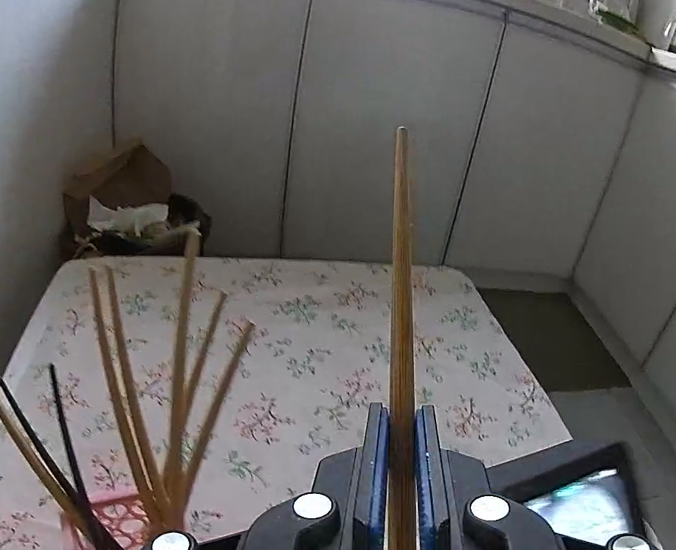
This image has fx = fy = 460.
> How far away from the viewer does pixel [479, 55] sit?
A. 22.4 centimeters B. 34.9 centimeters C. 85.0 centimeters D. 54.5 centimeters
C. 85.0 centimeters
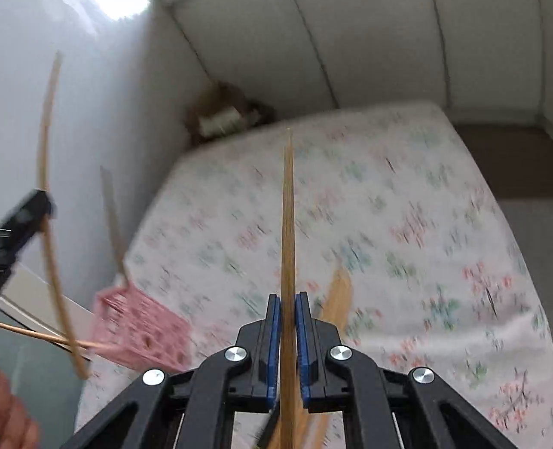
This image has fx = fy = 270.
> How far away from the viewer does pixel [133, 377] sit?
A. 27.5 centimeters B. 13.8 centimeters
A. 27.5 centimeters
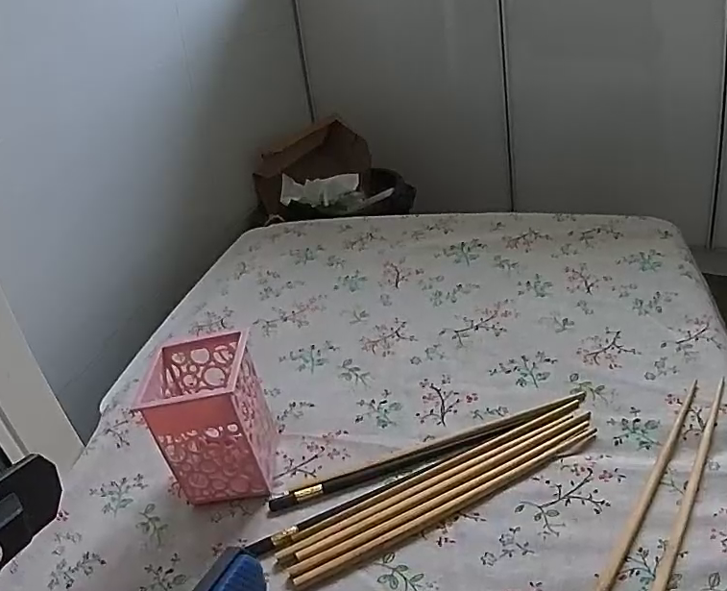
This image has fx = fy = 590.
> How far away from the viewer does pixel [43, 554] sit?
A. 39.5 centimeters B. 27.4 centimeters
A. 39.5 centimeters
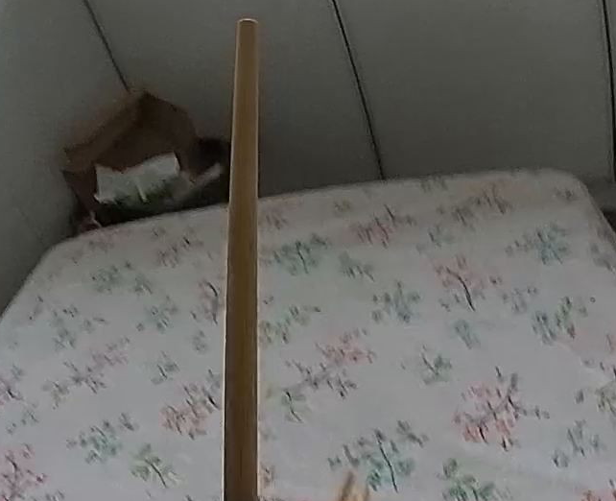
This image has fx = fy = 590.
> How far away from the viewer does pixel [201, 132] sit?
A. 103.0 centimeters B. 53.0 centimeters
A. 103.0 centimeters
